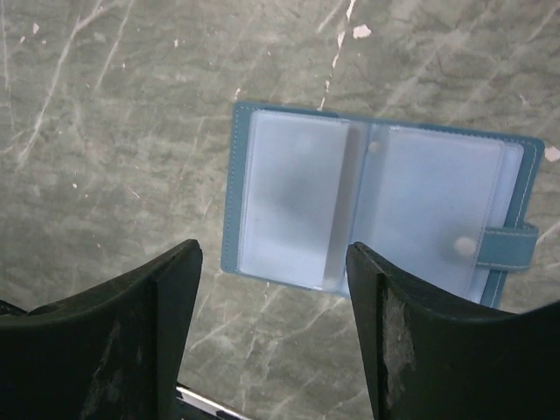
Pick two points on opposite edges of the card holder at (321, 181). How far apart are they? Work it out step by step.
Real size: about 16.4 cm
Edges: (228, 190), (534, 228)
Apparent size = sqrt((534 - 228)^2 + (228 - 190)^2) = 308 px
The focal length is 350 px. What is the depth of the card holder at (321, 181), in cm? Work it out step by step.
Depth = focal length * real size / apparent size = 350 * 16.4 / 308 = 18.6 cm
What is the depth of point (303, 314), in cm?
21.6
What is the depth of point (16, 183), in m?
0.249
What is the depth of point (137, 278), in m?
0.103
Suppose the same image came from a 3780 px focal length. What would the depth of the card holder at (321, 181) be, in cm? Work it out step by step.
Depth = focal length * real size / apparent size = 3780 * 16.4 / 308 = 201.3 cm
